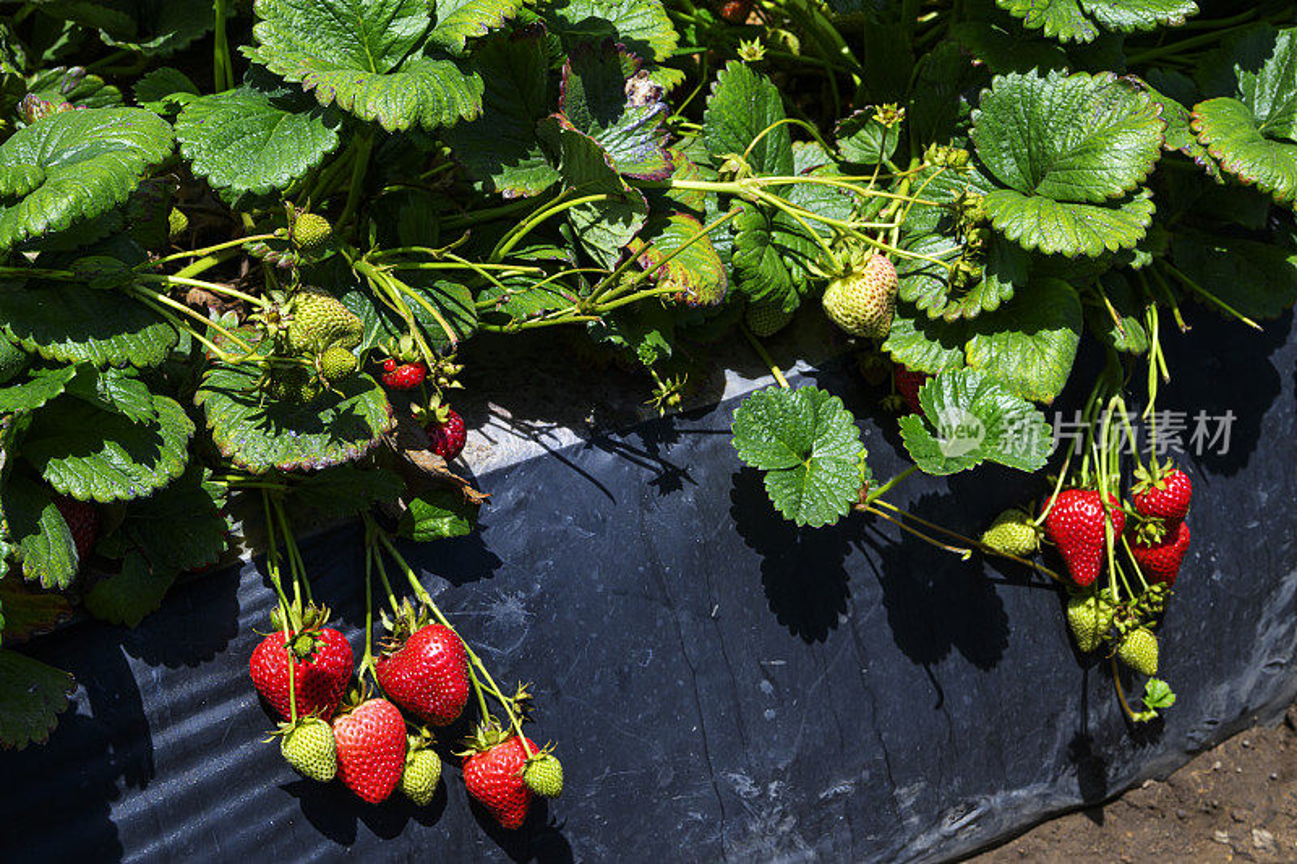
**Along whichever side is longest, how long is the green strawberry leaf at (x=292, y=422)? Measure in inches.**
2.9 inches

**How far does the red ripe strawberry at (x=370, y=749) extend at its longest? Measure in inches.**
1.6 inches

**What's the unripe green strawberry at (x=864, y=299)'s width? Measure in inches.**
1.2 inches

